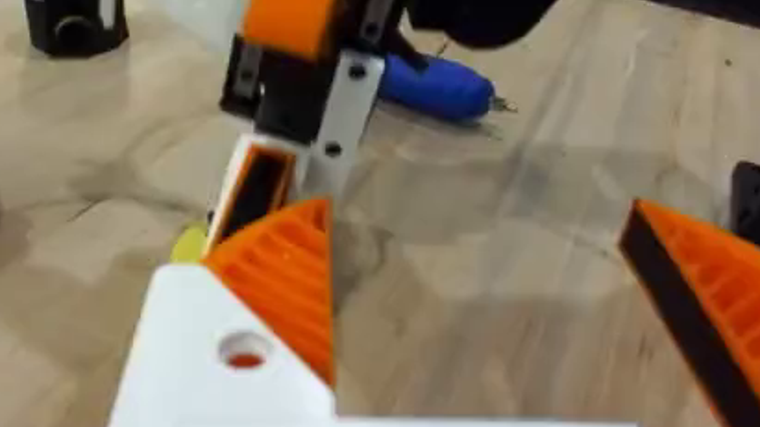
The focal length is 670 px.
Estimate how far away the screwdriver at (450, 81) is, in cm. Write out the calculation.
Real span ≈ 4.7 cm
Edge pixels: (439, 116), (457, 62)
Span in the image = √((457 - 439)² + (116 - 62)²) = 57 px
Depth = focal length × real span / span in the image = 670 × 4.7 / 57 = 55.2 cm
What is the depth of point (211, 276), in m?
0.15
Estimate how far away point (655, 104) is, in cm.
64.4
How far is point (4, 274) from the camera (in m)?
0.38
